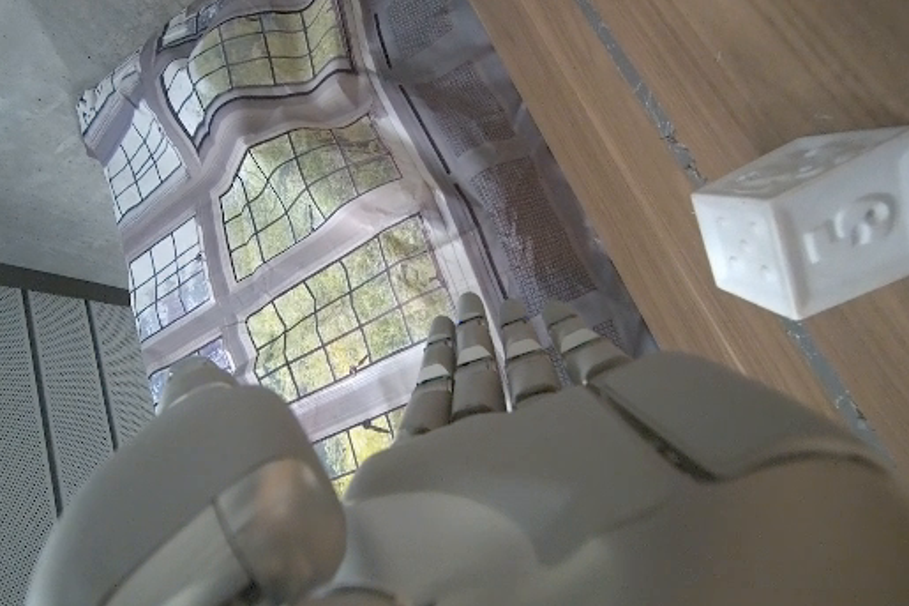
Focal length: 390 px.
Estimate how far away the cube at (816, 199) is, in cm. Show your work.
Real size ≈ 7.0 cm
Endpoints: (794, 142), (854, 295)
Apparent size = √((854 − 794)² + (295 − 142)²) = 164 px
Depth = focal length × real size / apparent size = 390 × 7.0 / 164 = 16.6 cm
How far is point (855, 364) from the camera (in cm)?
22.1
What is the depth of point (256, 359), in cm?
65.7
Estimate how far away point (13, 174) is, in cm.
103.6
